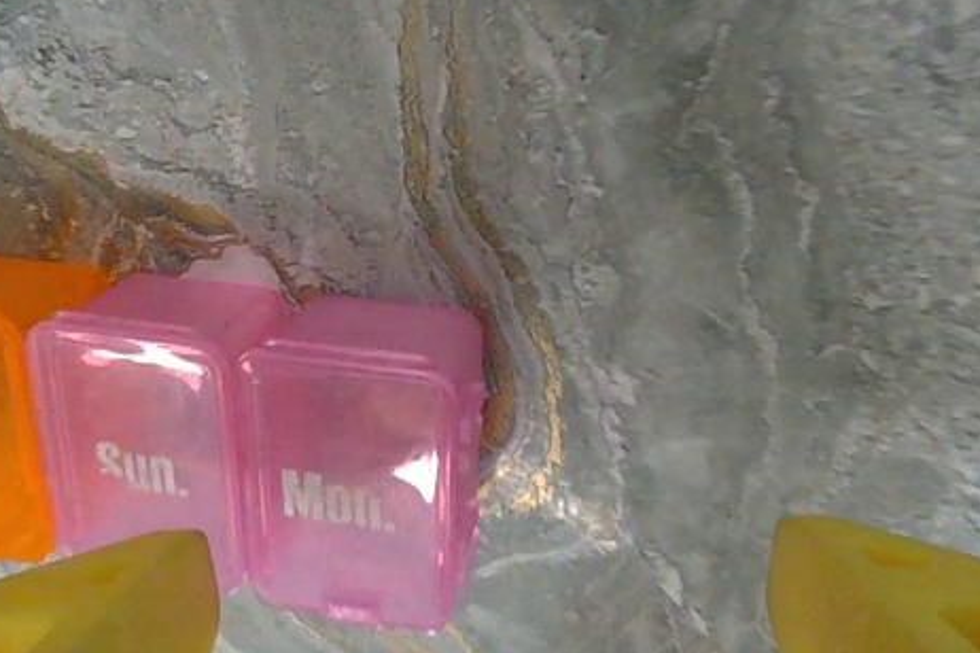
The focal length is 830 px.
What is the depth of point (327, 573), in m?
0.106
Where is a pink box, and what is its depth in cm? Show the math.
Position in the image: (359, 444)
Edge pixels: (347, 620), (367, 300)
Apparent span = sqrt((367 - 347)^2 + (620 - 300)^2) = 321 px
Physical span ≈ 4.2 cm
Depth = focal length * physical span / apparent span = 830 * 4.2 / 321 = 10.9 cm
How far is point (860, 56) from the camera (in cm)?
9.7
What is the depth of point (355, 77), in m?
0.110
